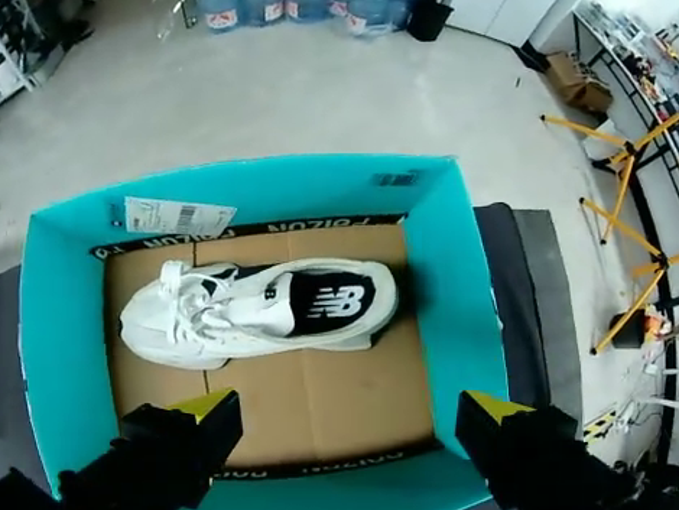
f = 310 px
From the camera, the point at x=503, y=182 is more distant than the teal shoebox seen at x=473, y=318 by 46.5 inches.
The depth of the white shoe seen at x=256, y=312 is 9.1 inches.
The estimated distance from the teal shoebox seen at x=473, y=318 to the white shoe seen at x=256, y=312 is 6.9 inches.
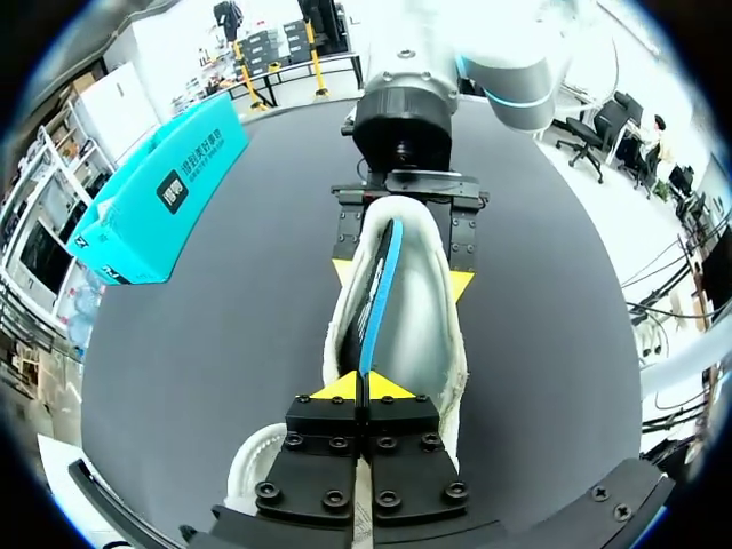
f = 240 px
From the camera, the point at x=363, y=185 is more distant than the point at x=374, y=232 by 2.6 inches.
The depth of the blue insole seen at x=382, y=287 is 4.5 inches.
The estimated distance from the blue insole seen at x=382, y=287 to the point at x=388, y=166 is 4.7 inches.
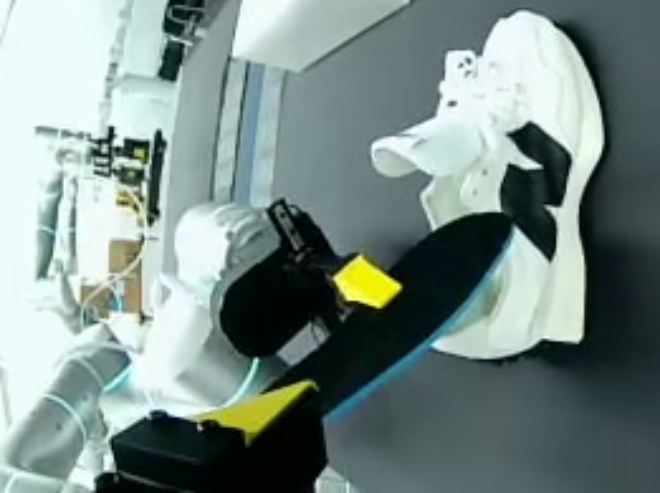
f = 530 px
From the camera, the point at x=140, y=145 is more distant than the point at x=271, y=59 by 117.2 inches.
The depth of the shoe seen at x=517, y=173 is 14.4 inches.
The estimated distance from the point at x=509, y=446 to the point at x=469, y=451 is 2.5 inches.
